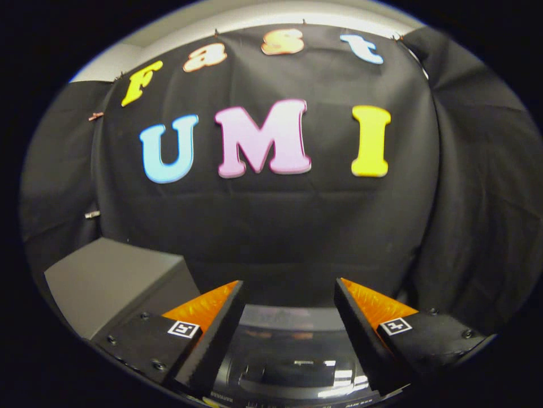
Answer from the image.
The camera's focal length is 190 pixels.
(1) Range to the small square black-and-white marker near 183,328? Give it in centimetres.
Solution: 6.1 centimetres.
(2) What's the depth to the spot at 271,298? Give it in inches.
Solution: 34.8 inches.
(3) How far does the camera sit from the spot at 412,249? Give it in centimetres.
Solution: 73.4 centimetres.
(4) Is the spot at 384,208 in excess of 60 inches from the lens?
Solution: No.
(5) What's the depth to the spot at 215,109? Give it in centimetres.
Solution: 67.3 centimetres.
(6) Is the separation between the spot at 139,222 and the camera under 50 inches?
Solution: Yes.
